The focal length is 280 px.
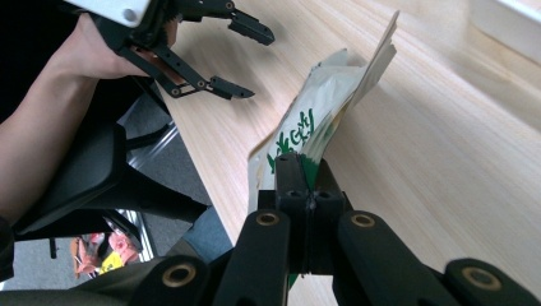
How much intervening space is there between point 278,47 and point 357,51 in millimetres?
79

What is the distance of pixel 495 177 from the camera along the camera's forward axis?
0.544ft

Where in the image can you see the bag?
(323, 106)

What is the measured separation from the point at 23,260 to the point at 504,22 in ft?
8.28

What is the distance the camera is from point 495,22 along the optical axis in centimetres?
17.2

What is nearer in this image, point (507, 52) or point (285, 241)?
point (285, 241)

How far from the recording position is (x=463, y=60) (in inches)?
7.35

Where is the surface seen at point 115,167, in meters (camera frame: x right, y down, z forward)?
(-0.177, 0.017, 0.317)

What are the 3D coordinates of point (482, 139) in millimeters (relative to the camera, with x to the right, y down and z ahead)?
(134, -8, 173)

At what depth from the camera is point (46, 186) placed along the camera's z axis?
0.35 meters

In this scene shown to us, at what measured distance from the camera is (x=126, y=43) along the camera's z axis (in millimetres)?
222

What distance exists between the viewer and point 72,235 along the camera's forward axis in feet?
3.63

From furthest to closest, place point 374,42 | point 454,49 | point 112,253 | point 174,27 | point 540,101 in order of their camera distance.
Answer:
point 112,253 > point 174,27 > point 374,42 > point 454,49 > point 540,101

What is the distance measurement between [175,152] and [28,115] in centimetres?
98.9

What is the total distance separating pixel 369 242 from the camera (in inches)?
2.45

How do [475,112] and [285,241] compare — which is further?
[475,112]

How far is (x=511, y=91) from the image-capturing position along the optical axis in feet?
0.56

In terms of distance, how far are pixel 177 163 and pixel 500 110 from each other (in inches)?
47.56
